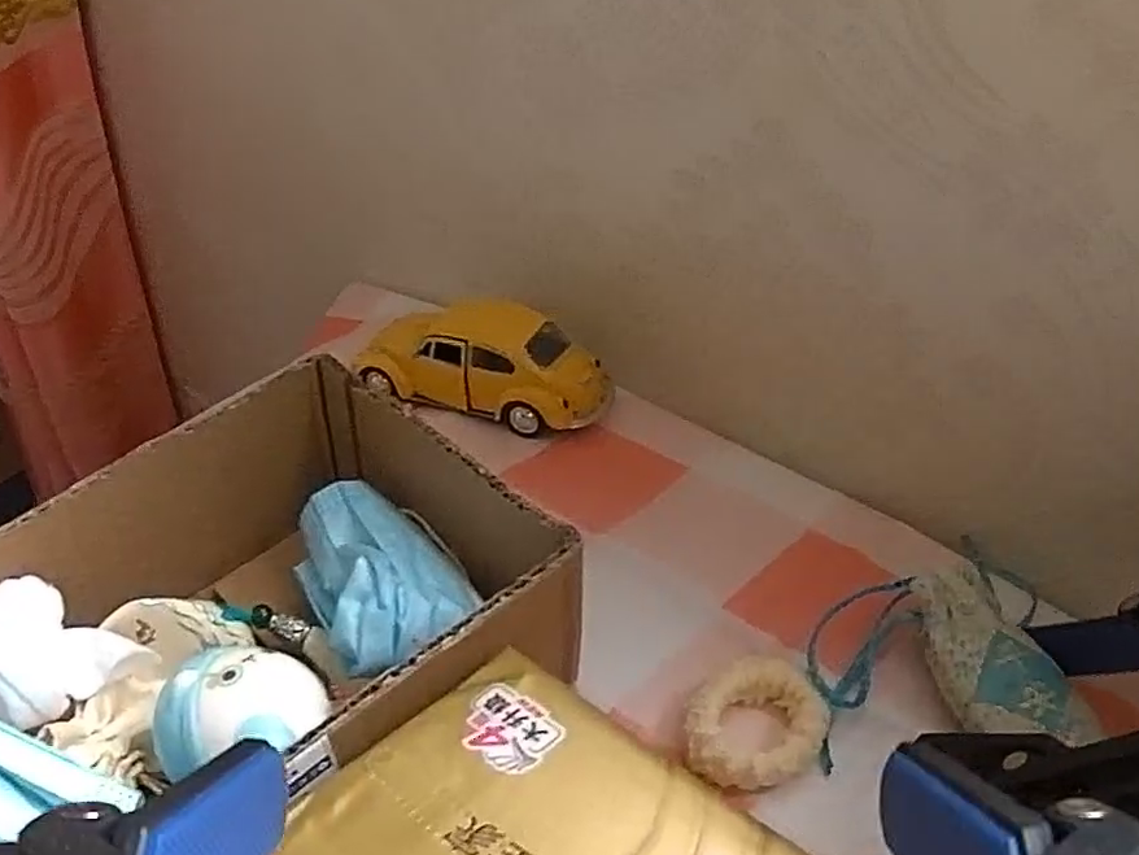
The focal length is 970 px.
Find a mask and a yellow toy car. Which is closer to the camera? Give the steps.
Mask: pixel (383, 584), depth: about 27.7 cm
Yellow toy car: pixel (505, 362), depth: about 40.3 cm
Depths: 27.7 < 40.3
Closer to the camera: mask
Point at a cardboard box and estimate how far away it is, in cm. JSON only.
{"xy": [203, 502], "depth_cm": 32.1}
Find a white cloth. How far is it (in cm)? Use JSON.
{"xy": [14, 661], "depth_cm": 24.2}
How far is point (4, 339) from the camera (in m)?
0.71
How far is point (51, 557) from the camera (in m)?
0.28
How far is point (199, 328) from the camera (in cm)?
76.1
